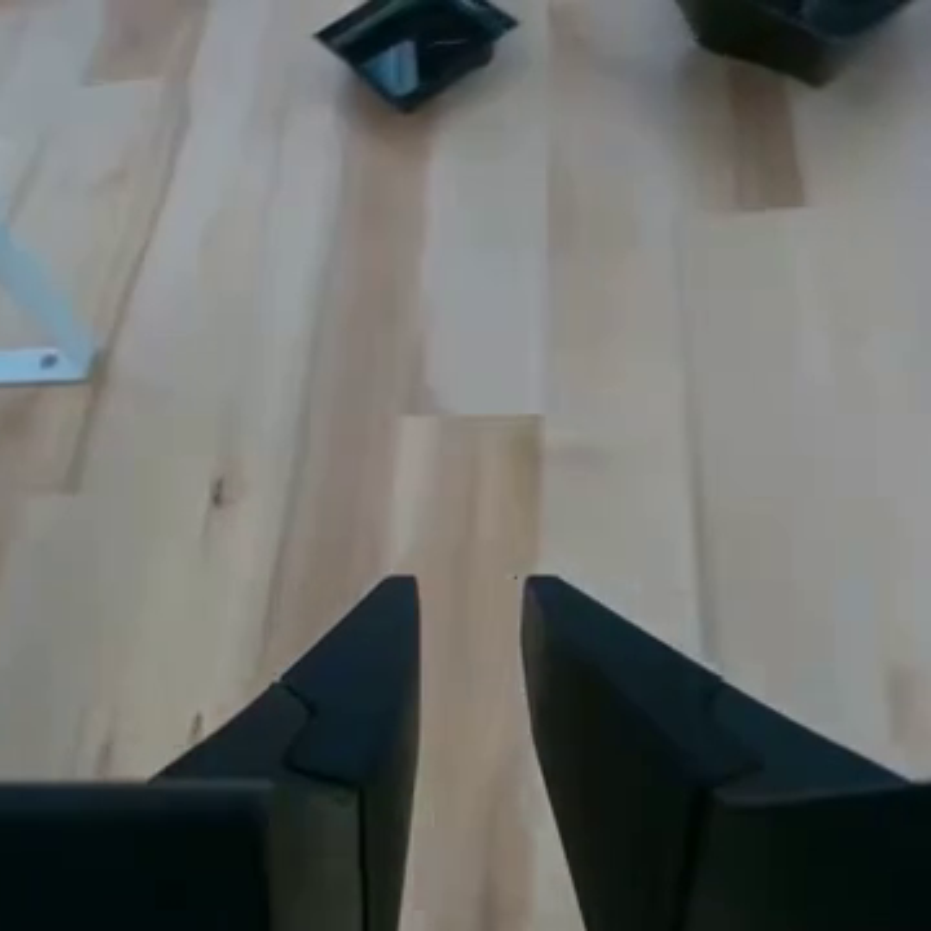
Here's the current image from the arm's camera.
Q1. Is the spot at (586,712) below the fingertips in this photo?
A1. yes

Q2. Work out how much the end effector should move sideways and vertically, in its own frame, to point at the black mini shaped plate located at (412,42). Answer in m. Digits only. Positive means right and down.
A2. -0.006, -0.105

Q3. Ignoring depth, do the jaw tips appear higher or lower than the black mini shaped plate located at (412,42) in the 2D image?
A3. lower

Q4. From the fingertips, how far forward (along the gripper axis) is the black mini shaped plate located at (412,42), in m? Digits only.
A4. 0.287

